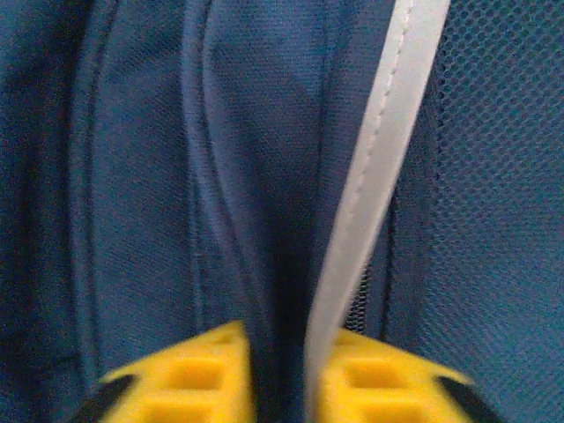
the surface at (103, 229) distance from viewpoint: 113 mm
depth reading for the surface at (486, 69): 85 mm
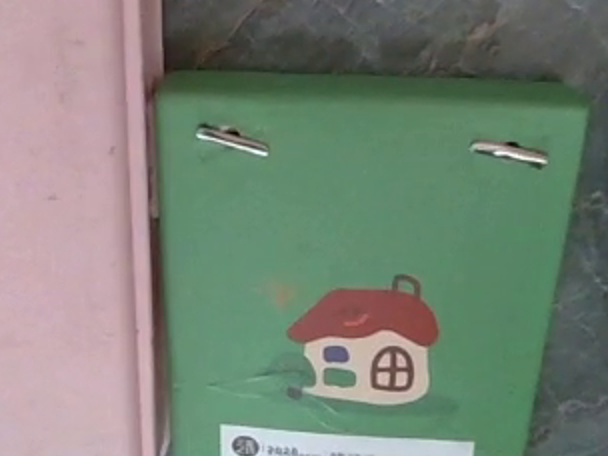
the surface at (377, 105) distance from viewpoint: 162 mm
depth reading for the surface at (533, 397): 195 mm
